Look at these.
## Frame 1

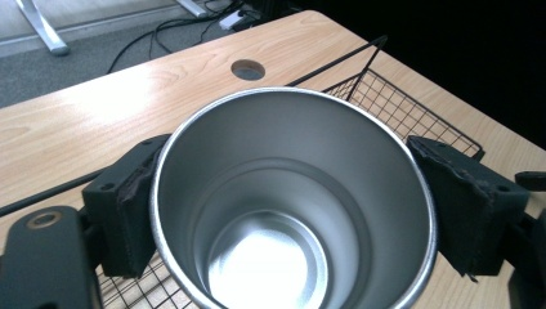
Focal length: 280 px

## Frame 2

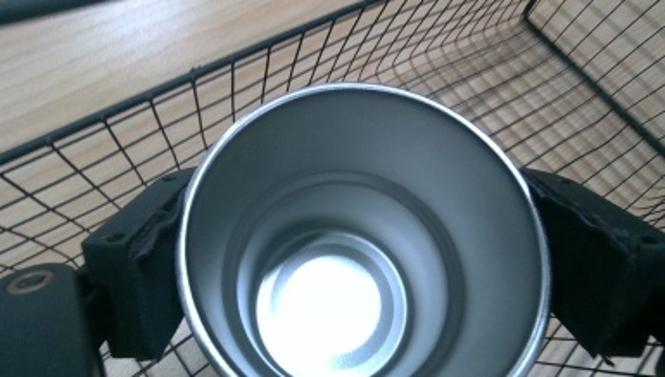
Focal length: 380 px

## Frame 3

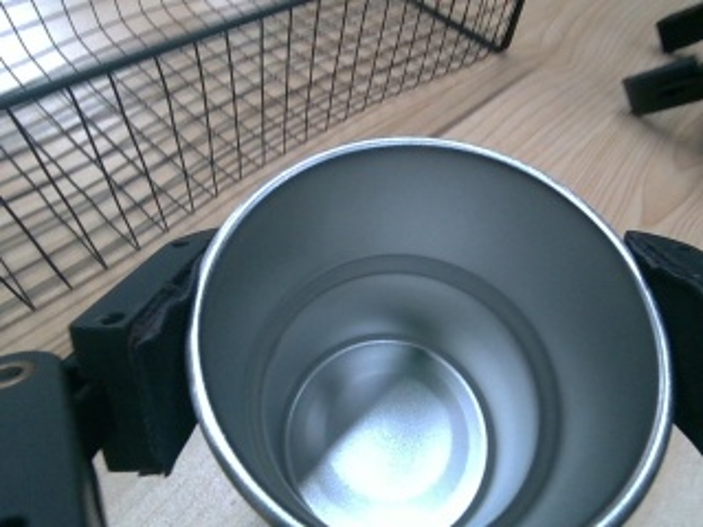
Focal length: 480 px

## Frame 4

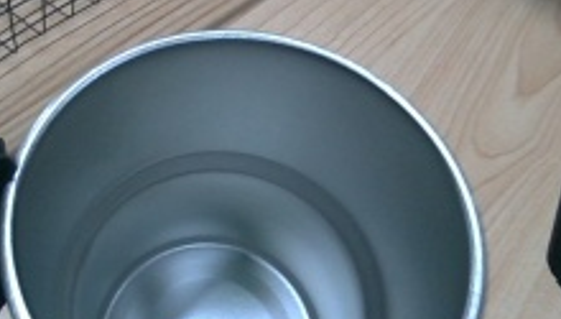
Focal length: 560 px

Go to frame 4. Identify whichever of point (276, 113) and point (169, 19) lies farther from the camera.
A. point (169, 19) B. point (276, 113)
A
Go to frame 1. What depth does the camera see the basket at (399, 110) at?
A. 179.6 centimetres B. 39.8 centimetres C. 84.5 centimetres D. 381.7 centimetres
B
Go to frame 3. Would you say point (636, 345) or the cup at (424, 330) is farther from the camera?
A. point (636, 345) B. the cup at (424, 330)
B
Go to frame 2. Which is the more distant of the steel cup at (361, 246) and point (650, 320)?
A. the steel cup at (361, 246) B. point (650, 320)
A
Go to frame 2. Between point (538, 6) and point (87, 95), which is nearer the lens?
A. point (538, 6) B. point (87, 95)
B
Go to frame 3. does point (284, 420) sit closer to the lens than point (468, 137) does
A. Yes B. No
A
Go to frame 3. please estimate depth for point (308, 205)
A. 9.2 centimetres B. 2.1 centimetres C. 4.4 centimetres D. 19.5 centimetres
A
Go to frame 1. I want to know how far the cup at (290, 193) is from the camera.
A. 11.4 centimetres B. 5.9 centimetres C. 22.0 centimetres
A
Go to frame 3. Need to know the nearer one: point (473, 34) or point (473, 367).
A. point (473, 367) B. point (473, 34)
A
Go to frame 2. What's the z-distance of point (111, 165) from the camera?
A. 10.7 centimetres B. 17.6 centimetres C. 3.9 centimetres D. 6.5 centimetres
B
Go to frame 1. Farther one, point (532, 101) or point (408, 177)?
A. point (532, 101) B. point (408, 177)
A
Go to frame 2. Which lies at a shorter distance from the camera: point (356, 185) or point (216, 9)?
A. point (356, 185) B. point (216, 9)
A
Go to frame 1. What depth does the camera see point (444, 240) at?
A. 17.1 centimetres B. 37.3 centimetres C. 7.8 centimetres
C
